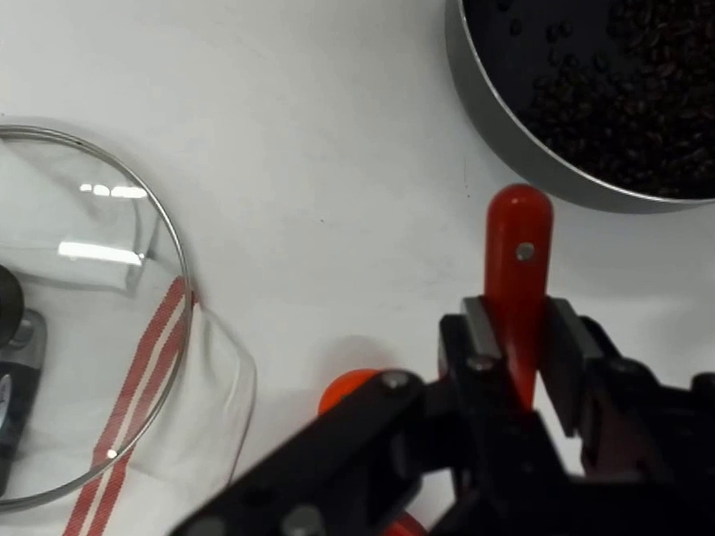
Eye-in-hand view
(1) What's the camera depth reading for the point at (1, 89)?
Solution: 17 in
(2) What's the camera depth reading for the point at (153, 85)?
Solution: 16 in
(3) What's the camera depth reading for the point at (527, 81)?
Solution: 15 in
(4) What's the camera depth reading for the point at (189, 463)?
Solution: 16 in
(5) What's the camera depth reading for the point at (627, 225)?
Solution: 15 in
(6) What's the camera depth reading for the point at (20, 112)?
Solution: 17 in
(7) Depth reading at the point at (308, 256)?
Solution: 16 in
